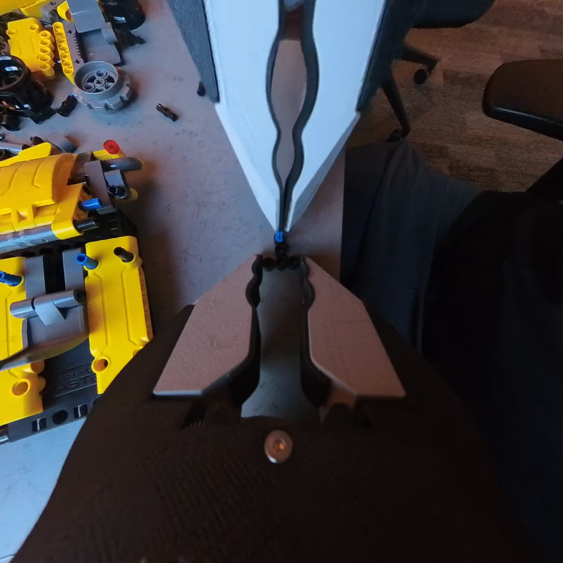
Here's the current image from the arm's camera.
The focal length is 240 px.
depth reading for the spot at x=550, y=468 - 13.5 cm
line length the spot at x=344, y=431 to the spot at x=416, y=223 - 27.5 cm
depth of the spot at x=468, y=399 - 17.8 cm
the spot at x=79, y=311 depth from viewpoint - 10.7 cm
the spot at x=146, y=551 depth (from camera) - 3.8 cm
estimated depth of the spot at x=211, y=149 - 17.3 cm
